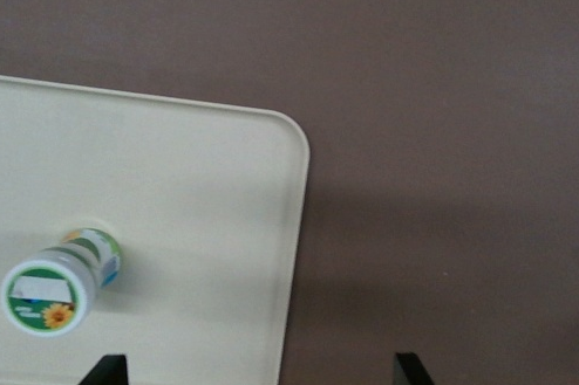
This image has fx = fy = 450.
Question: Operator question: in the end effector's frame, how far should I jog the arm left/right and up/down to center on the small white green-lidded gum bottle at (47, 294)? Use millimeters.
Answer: 146 millimeters to the left, then 22 millimeters down

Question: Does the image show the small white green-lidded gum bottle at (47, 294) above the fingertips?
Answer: yes

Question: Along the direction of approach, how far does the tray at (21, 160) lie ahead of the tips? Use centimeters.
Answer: roughly 20.6 centimeters

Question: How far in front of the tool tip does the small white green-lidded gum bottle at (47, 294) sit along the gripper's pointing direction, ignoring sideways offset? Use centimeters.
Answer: roughly 12.8 centimeters

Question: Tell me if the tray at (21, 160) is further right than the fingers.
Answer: no

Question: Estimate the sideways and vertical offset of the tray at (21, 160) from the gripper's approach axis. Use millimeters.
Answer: 203 millimeters to the left, then 60 millimeters up

